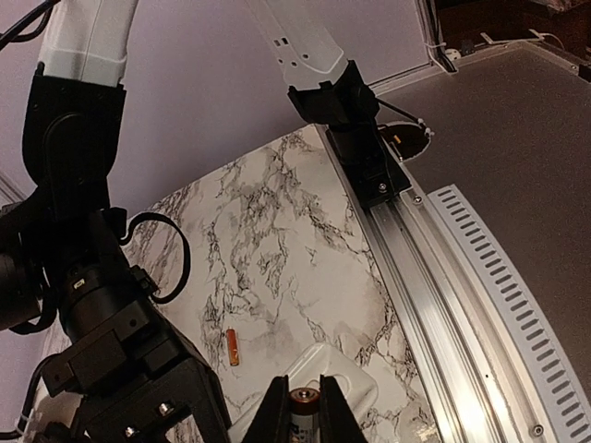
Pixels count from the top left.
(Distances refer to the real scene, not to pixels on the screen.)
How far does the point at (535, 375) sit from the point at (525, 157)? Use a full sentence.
The point at (525, 157) and the point at (535, 375) are 26.8 cm apart.
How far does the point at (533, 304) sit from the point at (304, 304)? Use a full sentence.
The point at (304, 304) and the point at (533, 304) are 23.4 cm apart.
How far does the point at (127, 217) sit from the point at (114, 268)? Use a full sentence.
The point at (114, 268) and the point at (127, 217) are 61.3 cm apart.
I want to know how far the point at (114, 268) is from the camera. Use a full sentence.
The point at (114, 268) lies at roughly 15.2 cm from the camera.
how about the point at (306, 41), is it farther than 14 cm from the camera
Yep
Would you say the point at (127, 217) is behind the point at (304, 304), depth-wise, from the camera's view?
Yep
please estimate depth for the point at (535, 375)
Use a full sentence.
From the look of it, the point at (535, 375) is 18.8 cm from the camera.
